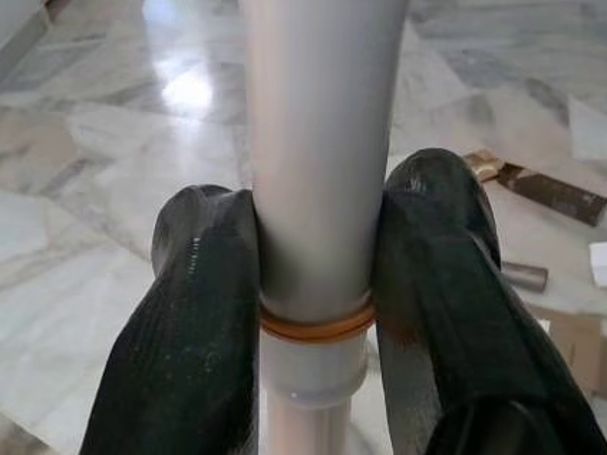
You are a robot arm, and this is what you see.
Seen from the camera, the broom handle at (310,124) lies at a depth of 7.6 centimeters.
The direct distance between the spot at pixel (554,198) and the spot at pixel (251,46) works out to 117.9 centimeters.
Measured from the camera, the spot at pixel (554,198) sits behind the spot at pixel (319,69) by 107.5 centimeters.
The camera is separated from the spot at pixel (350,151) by 8.0 centimeters.
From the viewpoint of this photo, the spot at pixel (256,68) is 7.6 centimeters away.
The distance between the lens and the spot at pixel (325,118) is 7.6 centimeters.
